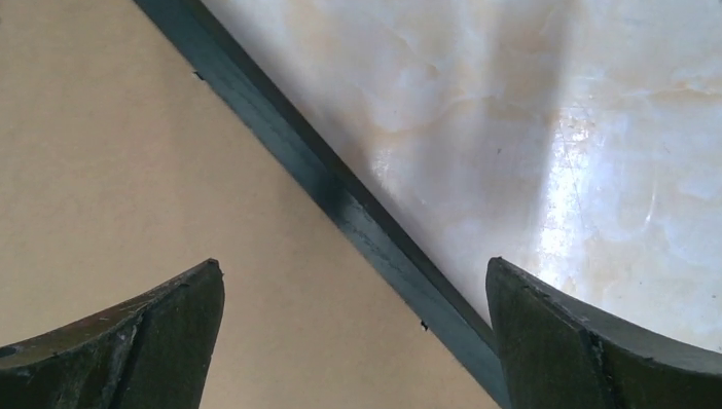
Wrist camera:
What distance is there between the spot at (705, 36) and the spot at (445, 115)?
1: 8.5 cm 2: 15.5 cm 3: 4.6 cm
1

Find the distance between the spot at (445, 115) and the camera.
1: 16.5 cm 2: 34.1 cm 3: 70.4 cm 4: 8.0 cm
1

So how far away from us is the spot at (508, 61) in this picture?
1: 8.9 cm 2: 15.4 cm
2

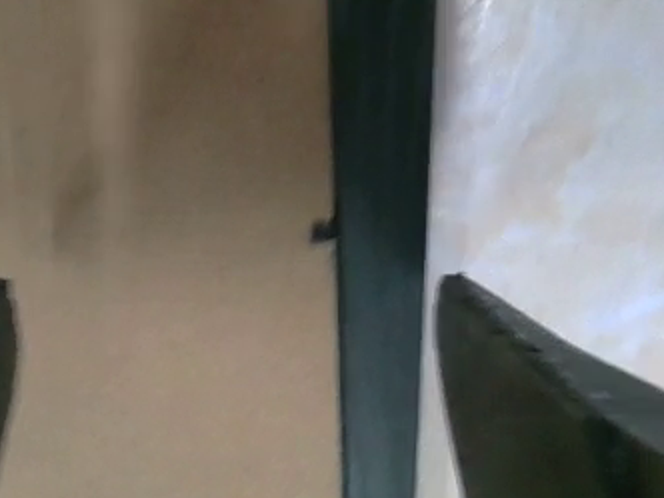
What distance is there between the spot at (403, 405) and the spot at (515, 49)?
1: 8.7 cm 2: 19.1 cm 3: 4.0 cm 4: 1.8 cm
1

Find the distance between the spot at (327, 163) and the camera.
1: 9.5 cm 2: 26.4 cm 3: 15.8 cm 4: 5.7 cm
3

So how far away from us is the spot at (515, 49) in this picture?
1: 8.2 cm 2: 4.5 cm 3: 14.9 cm 4: 27.1 cm
3

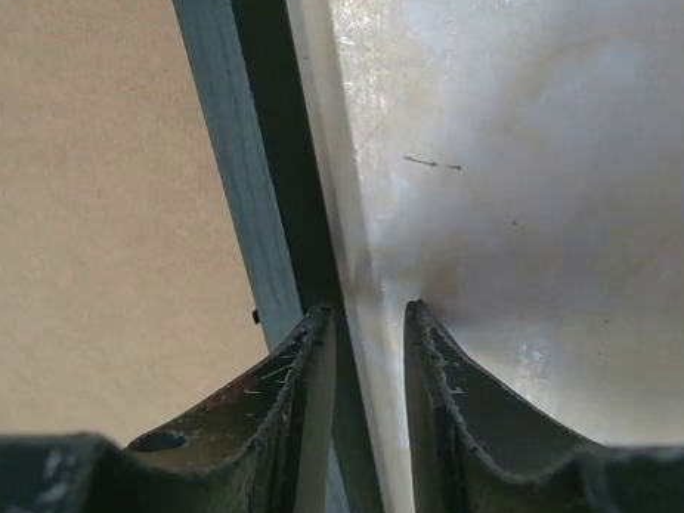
What distance is there between the spot at (667, 414) and the spot at (596, 346)?
1: 0.9 cm 2: 2.0 cm
2

Find the distance between the spot at (232, 121) and the camera.
1: 20.0 cm 2: 13.4 cm 3: 44.0 cm 4: 29.6 cm
2

So how far away from us is the spot at (596, 346) in this picture?
1: 12.6 cm 2: 6.0 cm 3: 26.2 cm
1

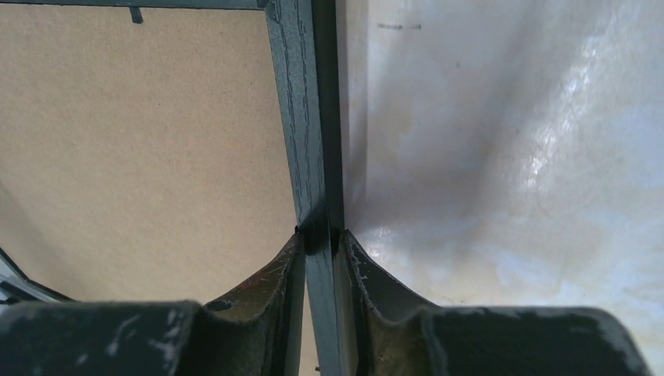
What distance is there between the spot at (397, 42) and the spot at (10, 208)?
1: 64.6 cm 2: 37.1 cm 3: 196.1 cm 4: 112.6 cm
2

Find the distance between the spot at (581, 215) and the camera.
1: 3.8 cm 2: 6.3 cm 3: 10.5 cm 4: 2.3 cm
3

So how far away from us is the spot at (410, 277) in this picture?
1: 10.1 cm 2: 23.2 cm 3: 15.3 cm 4: 6.6 cm
3

